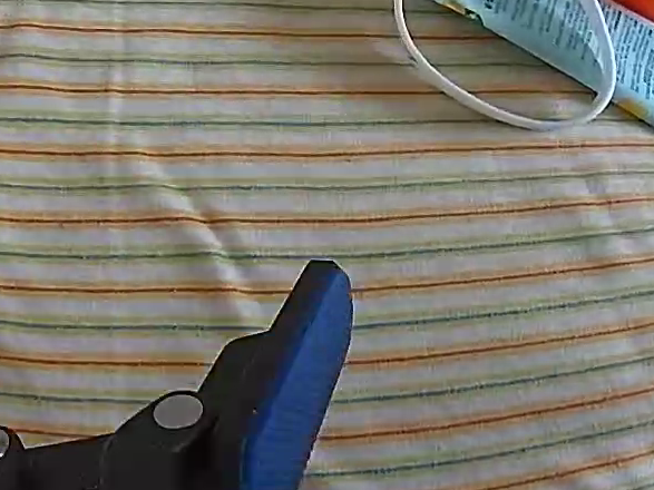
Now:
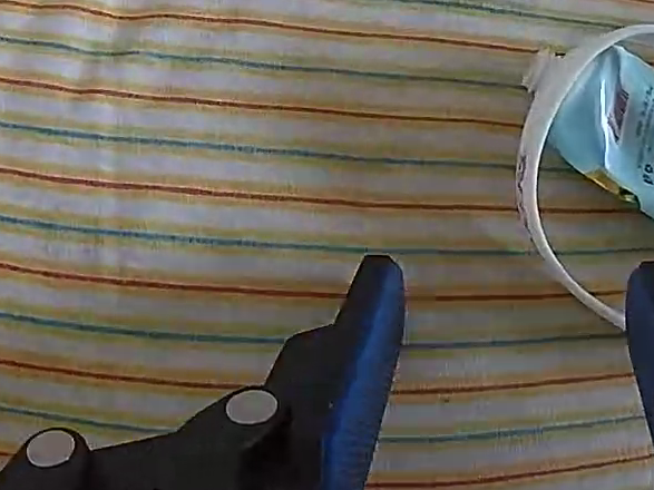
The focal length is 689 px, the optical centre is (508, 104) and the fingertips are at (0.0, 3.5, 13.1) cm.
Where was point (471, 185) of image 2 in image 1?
[369, 21]
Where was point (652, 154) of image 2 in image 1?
out of view
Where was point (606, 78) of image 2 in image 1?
out of view
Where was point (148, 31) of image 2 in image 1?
out of view
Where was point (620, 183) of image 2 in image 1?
[466, 6]
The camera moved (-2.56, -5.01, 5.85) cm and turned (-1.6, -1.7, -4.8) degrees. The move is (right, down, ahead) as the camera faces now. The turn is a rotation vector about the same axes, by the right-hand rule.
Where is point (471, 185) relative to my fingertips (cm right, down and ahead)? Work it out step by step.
Match in image 1: (369, 21)
Lens distortion: small
Corrected for the turn = (369, 21) rotated by (1.6, 1.7, 4.8) degrees = (398, -9)
Shift in y = -9 − 185 = -194 px
Pixels from centre = -9 − 104 = -113 px
Depth = (focal length × move down − pixels from centre × move ahead) / shift = (689 × (-5.01) − (-113) × 5.85) / (-194) = (-3451.89 − (-661.05)) / (-194) = -2790.84 / (-194) = 14.4 cm
Right of the camera = (x − centre x) × depth / focal length = (471 − 508) × 14.4 / 689 = -0.8 cm
Down from the camera = (y − centre y) × depth / focal length = (185 − 104) × 14.4 / 689 = 1.7 cm
From the fingertips = (right, down, depth) − fingertips = (-0.8, 1.7, 14.4) − (0.0, 3.5, 13.1) = (-0.8, -1.8, 1.3) cm
Would the fingertips close on that exact spot? no
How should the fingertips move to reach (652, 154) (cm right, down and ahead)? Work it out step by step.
Match in image 1: out of view, so can't triangulate
Depth ≈ 14.4 cm
Right of the camera = (x − centre x) × depth / focal length = (652 − 508) × 14.4 / 689 = 3.0 cm
Down from the camera = (y − centre y) × depth / focal length = (154 − 104) × 14.4 / 689 = 1.0 cm
From the fingertips = (right, down, depth) − fingertips = (3.0, 1.0, 14.4) − (0.0, 3.5, 13.1) = (3.0, -2.5, 1.3) cm
Would the fingertips close on that exact spot? no
